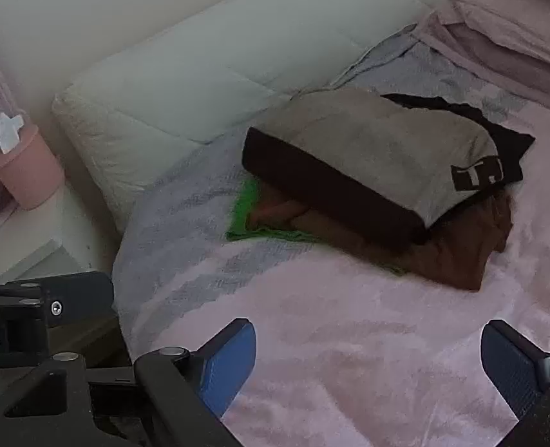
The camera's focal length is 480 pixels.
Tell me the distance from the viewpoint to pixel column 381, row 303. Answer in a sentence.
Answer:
The camera is 587 millimetres from pixel column 381, row 303.
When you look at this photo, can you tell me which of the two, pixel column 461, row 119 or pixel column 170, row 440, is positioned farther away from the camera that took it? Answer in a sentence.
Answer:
Pixel column 461, row 119 is further away.
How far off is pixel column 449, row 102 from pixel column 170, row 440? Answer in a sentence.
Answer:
That's roughly 836 millimetres.
